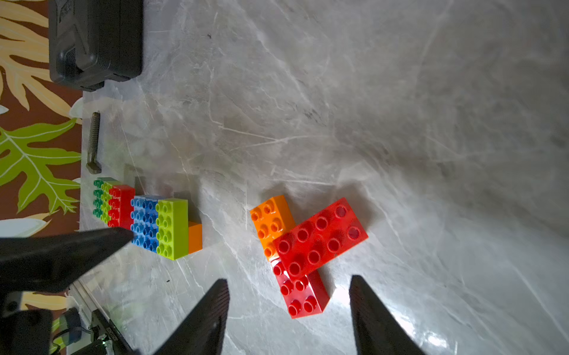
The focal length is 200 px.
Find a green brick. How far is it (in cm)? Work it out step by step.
Position in the image: (170, 207)
Opposite edges: (171, 198), (172, 259)
Span in pixels = sqrt((172 - 171)^2 + (259 - 198)^2) = 61 px
Physical span: about 6.6 cm
Depth = focal length * physical span / span in pixels = 200 * 6.6 / 61 = 21.6 cm
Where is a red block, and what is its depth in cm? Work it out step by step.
Position in the image: (330, 232)
Opposite edges: (282, 262), (356, 217)
Span in pixels = sqrt((356 - 282)^2 + (262 - 217)^2) = 87 px
Physical span: about 6.4 cm
Depth = focal length * physical span / span in pixels = 200 * 6.4 / 87 = 14.7 cm
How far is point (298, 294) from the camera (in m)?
0.172
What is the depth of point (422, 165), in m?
0.138
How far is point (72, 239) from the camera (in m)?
0.103
